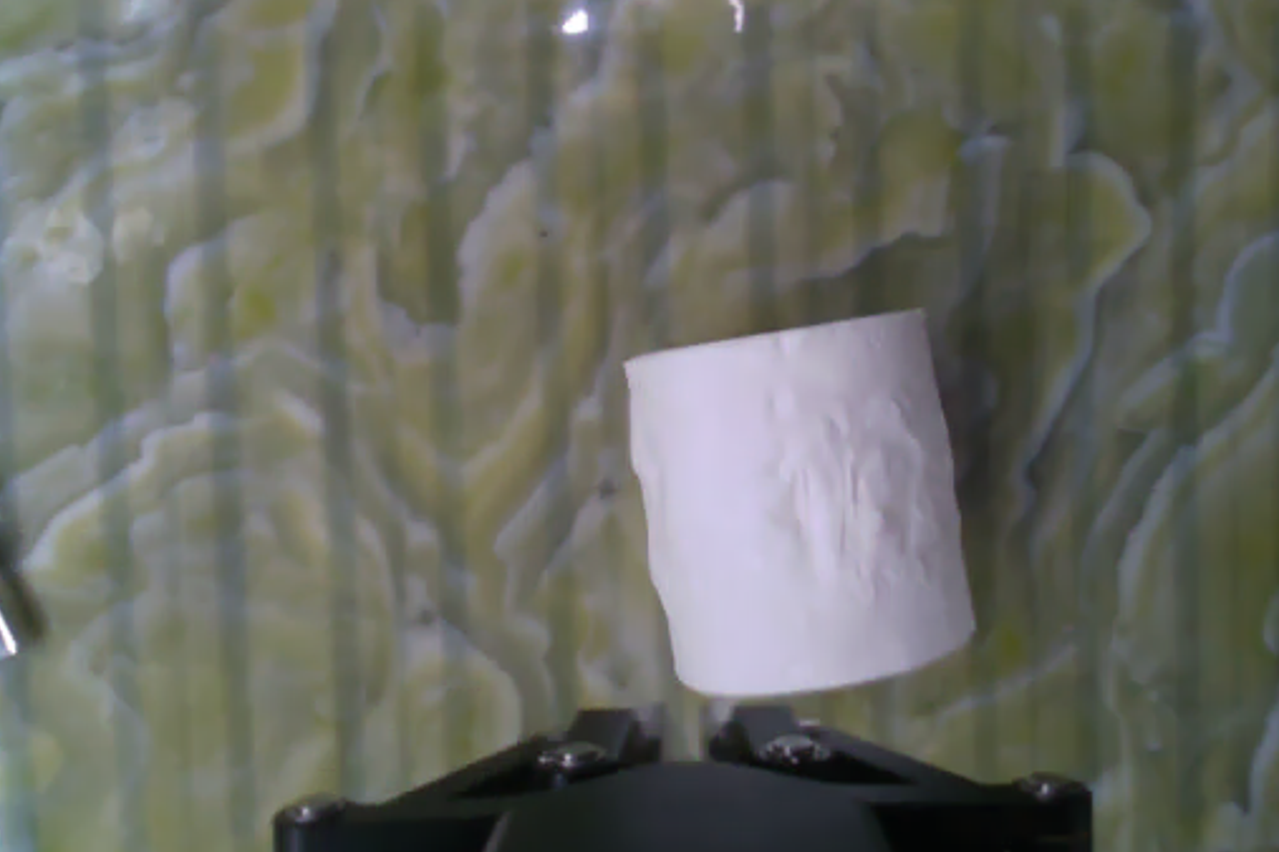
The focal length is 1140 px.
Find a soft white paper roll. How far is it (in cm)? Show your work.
Location: (790, 444)
Edge pixels: (771, 333), (829, 686)
Span in pixels = √((829 - 771)² + (686 - 333)²) = 358 px
Actual span ≈ 10.7 cm
Depth = focal length × actual span / span in pixels = 1140 × 10.7 / 358 = 34.1 cm
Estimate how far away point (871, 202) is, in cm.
42.8
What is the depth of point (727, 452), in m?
0.342
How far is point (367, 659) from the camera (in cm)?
42.5
